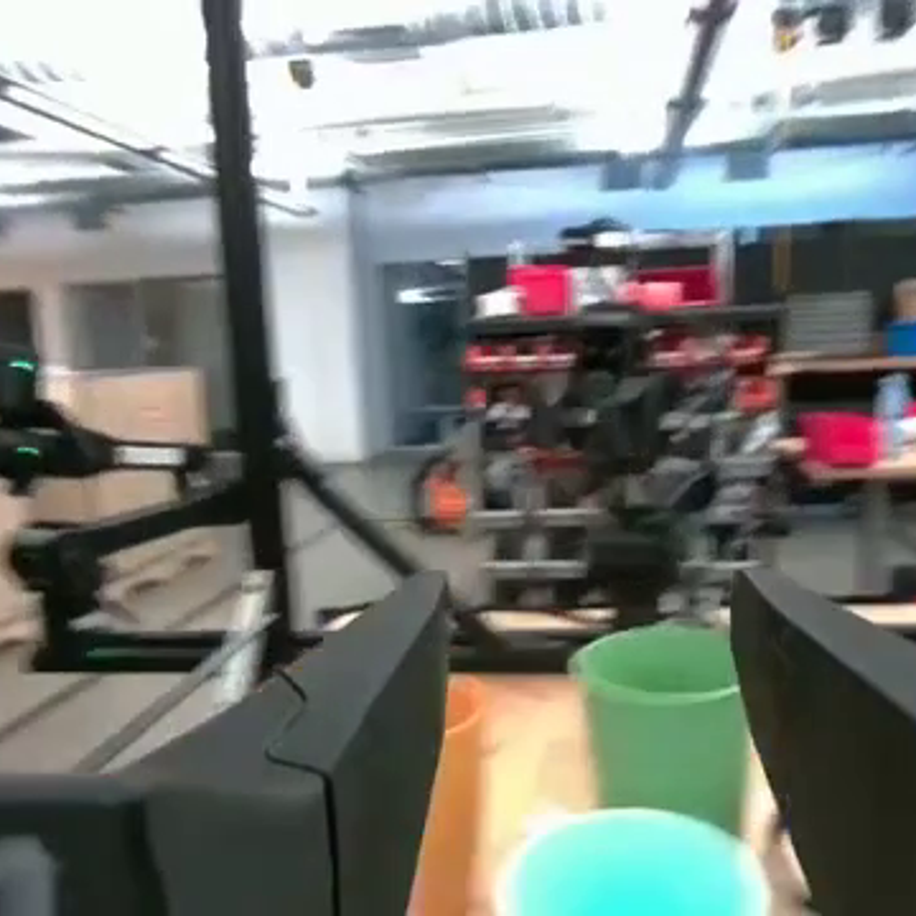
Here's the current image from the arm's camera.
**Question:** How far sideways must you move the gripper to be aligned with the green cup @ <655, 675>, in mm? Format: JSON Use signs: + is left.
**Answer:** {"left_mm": -63}

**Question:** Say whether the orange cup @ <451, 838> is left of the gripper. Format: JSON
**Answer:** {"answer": true}

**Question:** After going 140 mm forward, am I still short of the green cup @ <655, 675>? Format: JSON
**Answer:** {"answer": true}

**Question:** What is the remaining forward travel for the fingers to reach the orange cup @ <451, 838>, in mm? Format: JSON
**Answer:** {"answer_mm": 200}

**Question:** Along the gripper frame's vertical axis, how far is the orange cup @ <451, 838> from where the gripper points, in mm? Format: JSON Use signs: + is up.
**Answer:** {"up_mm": -243}

